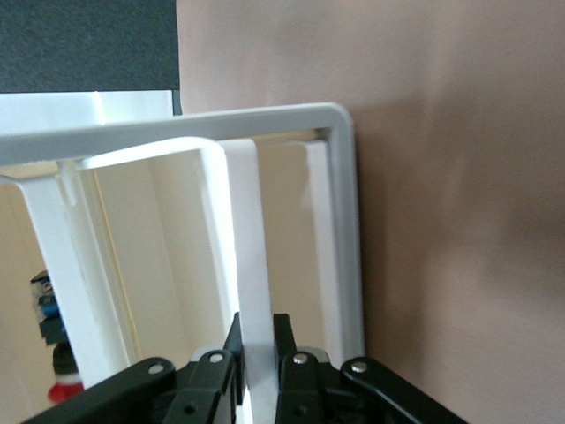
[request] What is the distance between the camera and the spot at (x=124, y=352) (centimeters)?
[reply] 18.3 centimeters
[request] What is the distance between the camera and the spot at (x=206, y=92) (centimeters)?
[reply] 45.8 centimeters
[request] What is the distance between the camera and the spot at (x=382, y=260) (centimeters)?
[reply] 20.4 centimeters
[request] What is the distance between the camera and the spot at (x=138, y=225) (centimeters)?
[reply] 21.8 centimeters
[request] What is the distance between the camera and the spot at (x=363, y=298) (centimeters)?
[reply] 22.7 centimeters
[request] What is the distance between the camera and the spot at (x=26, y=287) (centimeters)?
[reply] 23.6 centimeters
